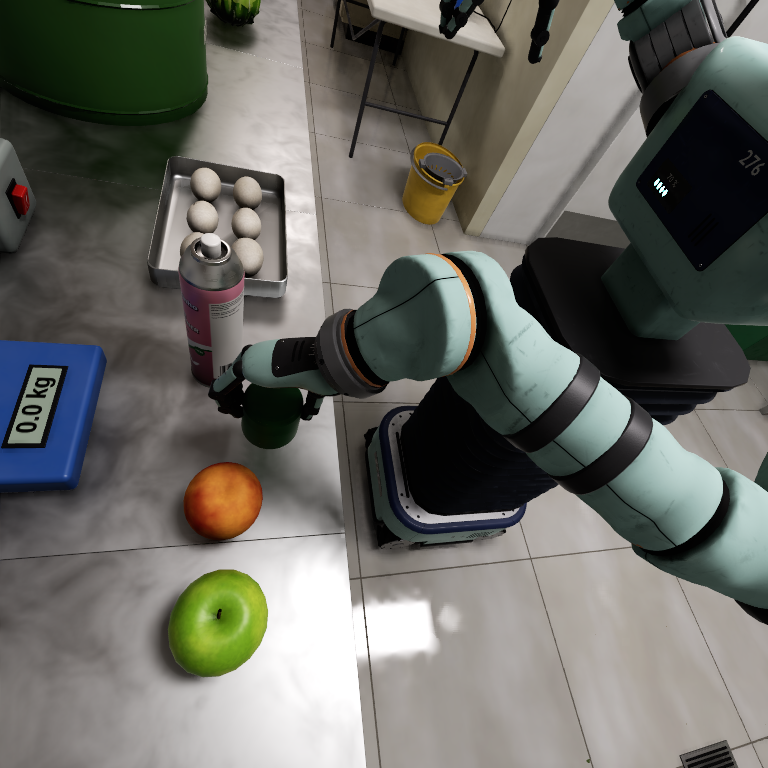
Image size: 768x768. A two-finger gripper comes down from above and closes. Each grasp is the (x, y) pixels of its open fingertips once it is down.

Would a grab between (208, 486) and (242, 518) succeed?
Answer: No

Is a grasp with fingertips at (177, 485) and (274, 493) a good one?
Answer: Yes

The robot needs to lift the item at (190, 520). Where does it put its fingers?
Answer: [[171, 510], [272, 496]]

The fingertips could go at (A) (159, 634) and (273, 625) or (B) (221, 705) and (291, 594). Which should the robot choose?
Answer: A

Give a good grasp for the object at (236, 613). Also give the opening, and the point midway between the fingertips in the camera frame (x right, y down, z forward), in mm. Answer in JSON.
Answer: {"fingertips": [[157, 651], [274, 593]], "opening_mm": 90, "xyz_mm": [-130, 188, 338]}

